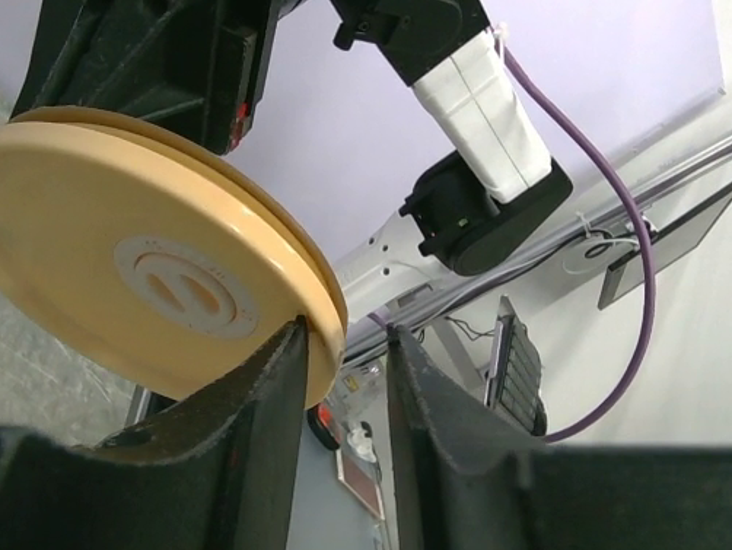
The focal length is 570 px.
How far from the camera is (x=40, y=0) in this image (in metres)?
0.654

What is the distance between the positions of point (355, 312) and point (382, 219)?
351 millimetres

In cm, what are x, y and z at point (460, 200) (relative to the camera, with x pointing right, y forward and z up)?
(8.2, 49.4, 6.5)

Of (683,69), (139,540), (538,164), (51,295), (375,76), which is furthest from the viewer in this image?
(683,69)

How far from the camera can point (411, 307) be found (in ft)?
3.019

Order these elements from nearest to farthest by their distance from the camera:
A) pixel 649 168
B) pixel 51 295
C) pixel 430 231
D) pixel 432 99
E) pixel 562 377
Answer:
pixel 51 295, pixel 432 99, pixel 430 231, pixel 649 168, pixel 562 377

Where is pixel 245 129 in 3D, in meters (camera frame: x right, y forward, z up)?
(-0.048, 0.228, 0.059)

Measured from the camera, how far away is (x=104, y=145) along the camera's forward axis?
11.5 cm

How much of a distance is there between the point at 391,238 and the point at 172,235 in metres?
0.401

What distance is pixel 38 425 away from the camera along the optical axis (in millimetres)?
460

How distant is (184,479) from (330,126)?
765mm

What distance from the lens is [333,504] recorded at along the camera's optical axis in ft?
2.856

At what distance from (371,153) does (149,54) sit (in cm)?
64.6

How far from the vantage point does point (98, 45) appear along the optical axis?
0.553 feet

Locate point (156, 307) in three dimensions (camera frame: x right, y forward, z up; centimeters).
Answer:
(-5.8, 16.0, -0.9)

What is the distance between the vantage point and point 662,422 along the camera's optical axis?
1.310m

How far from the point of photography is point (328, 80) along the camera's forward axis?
2.458 ft

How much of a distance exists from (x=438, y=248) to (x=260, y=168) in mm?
391

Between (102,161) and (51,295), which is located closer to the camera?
(102,161)

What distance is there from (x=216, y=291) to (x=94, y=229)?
33 mm

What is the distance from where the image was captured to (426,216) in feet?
1.693

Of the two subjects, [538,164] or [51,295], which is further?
[538,164]

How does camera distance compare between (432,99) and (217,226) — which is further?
(432,99)
